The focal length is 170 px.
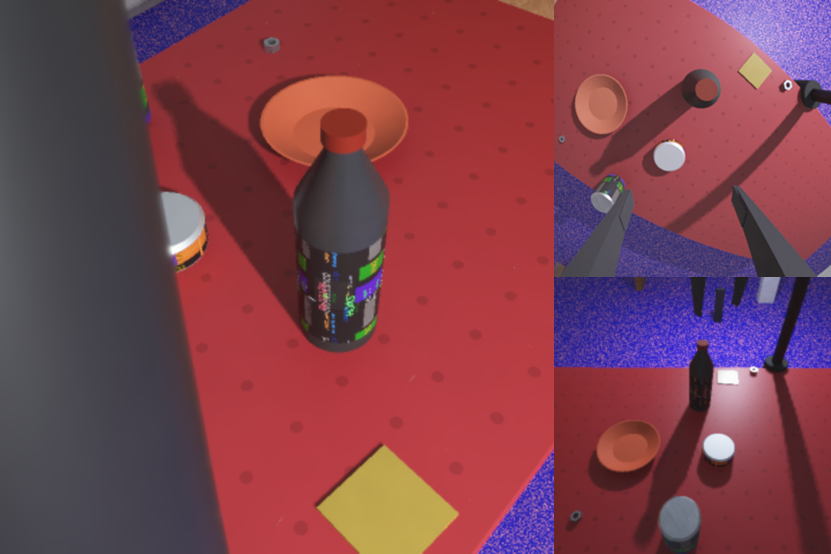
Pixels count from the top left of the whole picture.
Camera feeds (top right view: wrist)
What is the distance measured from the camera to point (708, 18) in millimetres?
374

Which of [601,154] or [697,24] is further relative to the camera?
[601,154]

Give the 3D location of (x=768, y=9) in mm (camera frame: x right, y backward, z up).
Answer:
(551, -891, 895)

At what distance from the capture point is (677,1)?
1.160 ft

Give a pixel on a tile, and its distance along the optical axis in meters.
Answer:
(755, 71), 0.420 meters

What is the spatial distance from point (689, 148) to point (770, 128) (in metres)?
0.248

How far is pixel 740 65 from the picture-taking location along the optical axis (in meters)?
0.417

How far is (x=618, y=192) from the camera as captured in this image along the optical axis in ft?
1.455

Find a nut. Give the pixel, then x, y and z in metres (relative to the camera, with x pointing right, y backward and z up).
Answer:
(788, 84), at (0.282, -0.433, 0.155)

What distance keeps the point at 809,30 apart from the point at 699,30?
3.882ft

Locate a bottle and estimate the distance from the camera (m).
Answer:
[702,89], 0.223 m

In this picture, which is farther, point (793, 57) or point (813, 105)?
point (793, 57)

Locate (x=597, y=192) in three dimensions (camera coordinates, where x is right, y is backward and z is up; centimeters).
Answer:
(-24.8, -39.0, -14.3)

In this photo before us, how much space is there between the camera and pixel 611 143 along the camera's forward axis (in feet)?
1.514

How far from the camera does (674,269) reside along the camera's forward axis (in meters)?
1.622

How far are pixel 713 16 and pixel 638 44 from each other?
0.211 meters

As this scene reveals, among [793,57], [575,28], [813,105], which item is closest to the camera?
[575,28]

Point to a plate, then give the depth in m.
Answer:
[601, 104], 0.422 m

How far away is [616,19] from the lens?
356mm

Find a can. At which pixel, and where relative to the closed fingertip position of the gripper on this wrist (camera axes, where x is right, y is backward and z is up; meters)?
(669, 155), offset (-0.051, -0.307, 0.004)

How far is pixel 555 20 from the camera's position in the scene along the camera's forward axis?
32.6 cm

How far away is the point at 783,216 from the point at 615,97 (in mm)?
743
